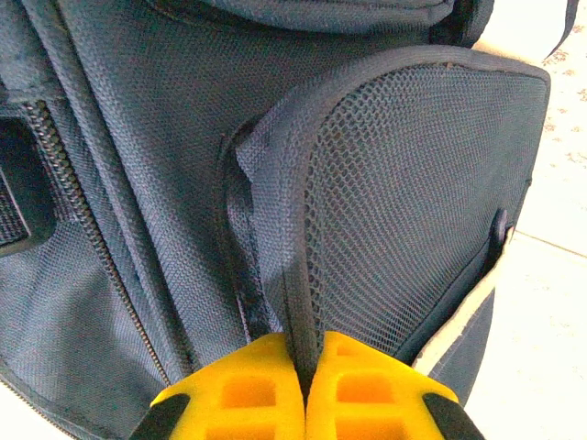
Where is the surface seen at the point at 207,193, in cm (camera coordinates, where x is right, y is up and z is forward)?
(-2.3, 0.7, 9.3)

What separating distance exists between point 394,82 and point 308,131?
0.106 feet

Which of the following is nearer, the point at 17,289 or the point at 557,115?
the point at 17,289

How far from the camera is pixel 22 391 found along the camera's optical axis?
0.129 meters

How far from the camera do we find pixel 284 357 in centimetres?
7.7

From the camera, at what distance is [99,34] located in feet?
0.239

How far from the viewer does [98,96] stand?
0.077 metres

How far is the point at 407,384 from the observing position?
0.213 feet

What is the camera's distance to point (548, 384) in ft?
1.934

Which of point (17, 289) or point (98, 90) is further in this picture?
point (17, 289)

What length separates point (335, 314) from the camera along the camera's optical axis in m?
0.100

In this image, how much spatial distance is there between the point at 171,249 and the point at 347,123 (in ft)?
0.173

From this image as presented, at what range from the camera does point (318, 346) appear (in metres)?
0.080

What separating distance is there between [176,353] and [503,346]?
0.703 meters

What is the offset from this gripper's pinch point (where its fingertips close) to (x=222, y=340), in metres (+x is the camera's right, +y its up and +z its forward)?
(-0.023, 0.001, 0.010)

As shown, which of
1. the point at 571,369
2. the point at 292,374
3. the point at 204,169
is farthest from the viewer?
the point at 571,369

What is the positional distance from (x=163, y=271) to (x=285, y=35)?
0.077 metres

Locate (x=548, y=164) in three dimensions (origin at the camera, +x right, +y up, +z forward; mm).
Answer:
(371, 83, 526)

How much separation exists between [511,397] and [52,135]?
0.739m

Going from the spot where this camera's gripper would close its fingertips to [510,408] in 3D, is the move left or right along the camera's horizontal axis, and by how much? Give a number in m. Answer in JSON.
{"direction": "right", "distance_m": 0.354}

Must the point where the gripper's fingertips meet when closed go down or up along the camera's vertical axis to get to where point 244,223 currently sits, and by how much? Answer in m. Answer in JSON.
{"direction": "up", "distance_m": 0.034}

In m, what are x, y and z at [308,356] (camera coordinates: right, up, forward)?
(0.002, -0.028, 0.075)

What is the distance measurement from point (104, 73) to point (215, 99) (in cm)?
2.6

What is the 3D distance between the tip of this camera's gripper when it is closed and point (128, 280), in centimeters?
5.4

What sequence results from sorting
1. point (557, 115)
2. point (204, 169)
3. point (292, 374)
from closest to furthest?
point (292, 374) → point (204, 169) → point (557, 115)

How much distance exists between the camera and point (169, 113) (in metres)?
0.085

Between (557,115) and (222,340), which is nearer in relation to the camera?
(222,340)
